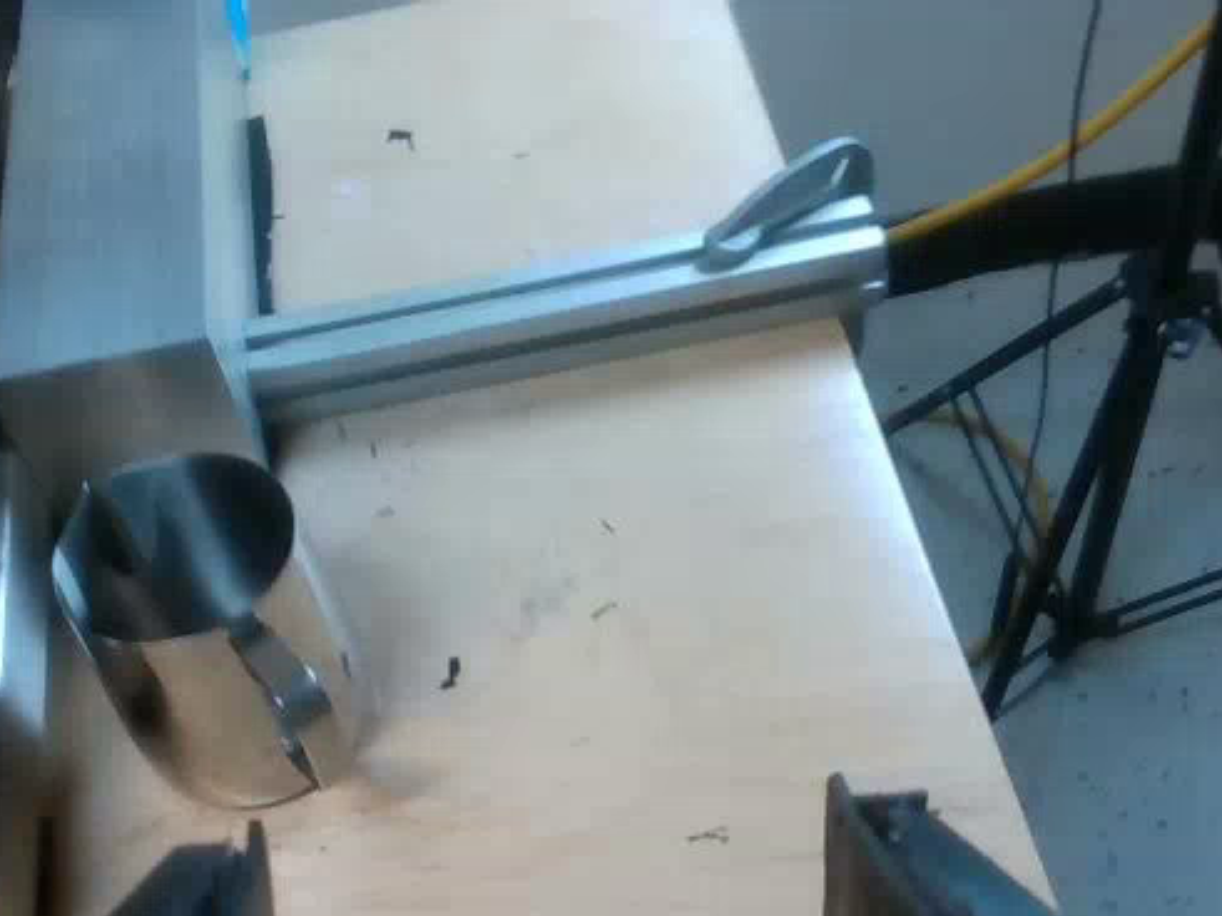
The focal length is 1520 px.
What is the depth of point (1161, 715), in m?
1.327
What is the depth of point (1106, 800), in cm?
128.8
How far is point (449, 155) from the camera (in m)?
0.668
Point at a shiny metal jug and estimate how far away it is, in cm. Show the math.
Position in the image: (245, 690)
Edges: (142, 465), (272, 802)
Apparent size = √((272 - 142)² + (802 - 465)²) = 361 px
Real size ≈ 11.2 cm
Depth = focal length × real size / apparent size = 1520 × 11.2 / 361 = 47.2 cm
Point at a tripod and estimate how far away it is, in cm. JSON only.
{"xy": [1173, 299], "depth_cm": 101.8}
